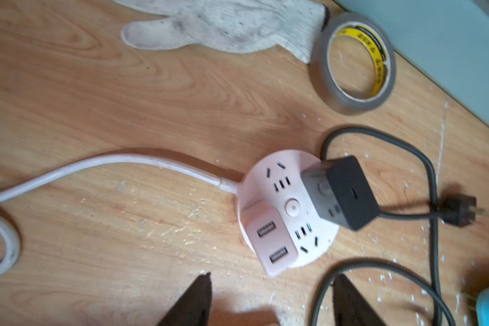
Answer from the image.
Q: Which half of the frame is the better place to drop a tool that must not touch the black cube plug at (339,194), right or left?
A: left
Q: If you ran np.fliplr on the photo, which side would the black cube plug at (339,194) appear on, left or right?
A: left
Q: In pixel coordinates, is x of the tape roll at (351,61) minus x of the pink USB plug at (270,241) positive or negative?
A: positive
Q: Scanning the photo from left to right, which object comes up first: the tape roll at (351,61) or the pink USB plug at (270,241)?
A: the pink USB plug
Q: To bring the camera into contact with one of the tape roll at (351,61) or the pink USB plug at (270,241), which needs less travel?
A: the pink USB plug
